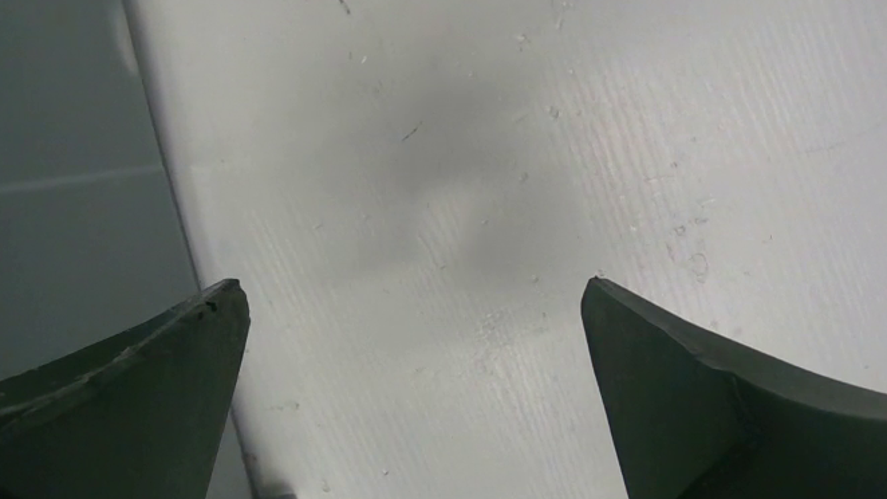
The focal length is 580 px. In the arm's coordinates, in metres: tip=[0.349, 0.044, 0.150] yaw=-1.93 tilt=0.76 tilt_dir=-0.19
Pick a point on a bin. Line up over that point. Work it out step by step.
Bin: at (0, 165)
Where the gripper would land: (462, 222)
Offset right in the picture ≈ -0.143 m
Offset up in the picture ≈ 0.031 m
Picture right, in the arm's axes = (cos(yaw), sin(yaw)) = (cos(-1.93), sin(-1.93)) = (-0.352, -0.936)
Picture up, in the arm's axes = (-sin(yaw), cos(yaw)) = (0.936, -0.352)
Move = offset right · picture right + offset up · picture up = -0.143 · (-0.352, -0.936) + 0.031 · (0.936, -0.352) = (0.079, 0.123) m
Target = tip + move = (0.349, 0.044) + (0.079, 0.123) = (0.428, 0.167) m
Distance to move = √(0.079² + 0.123²) = 0.146 m
Lined up already (within 0.02 m)? 0.146 ≥ 0.02, so no
